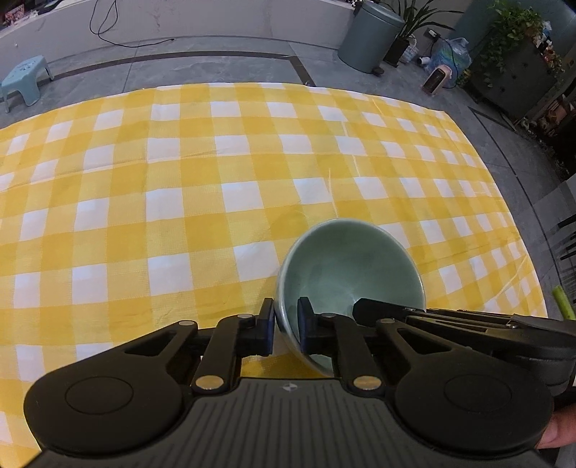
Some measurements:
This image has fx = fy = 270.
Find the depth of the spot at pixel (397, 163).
288 mm
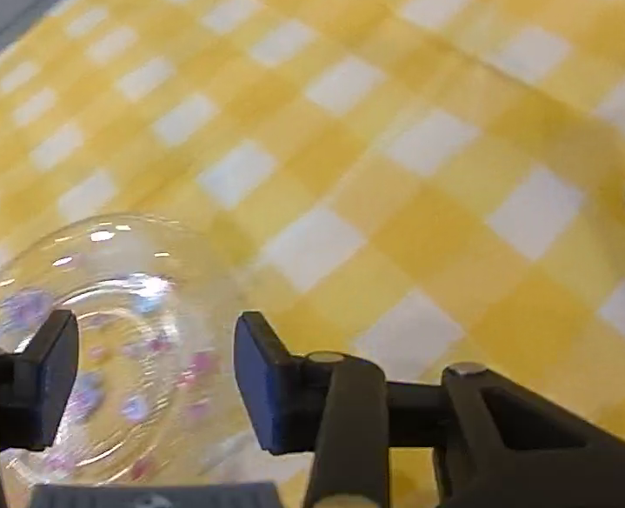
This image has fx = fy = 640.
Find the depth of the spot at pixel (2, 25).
1414 mm
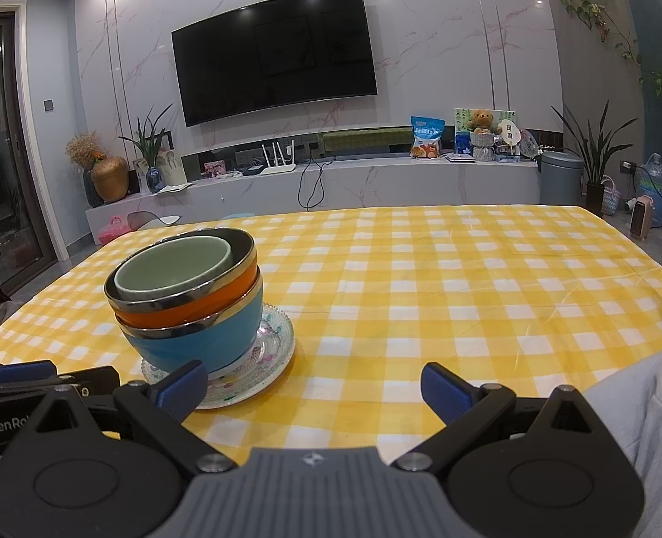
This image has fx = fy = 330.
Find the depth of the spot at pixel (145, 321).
201 mm
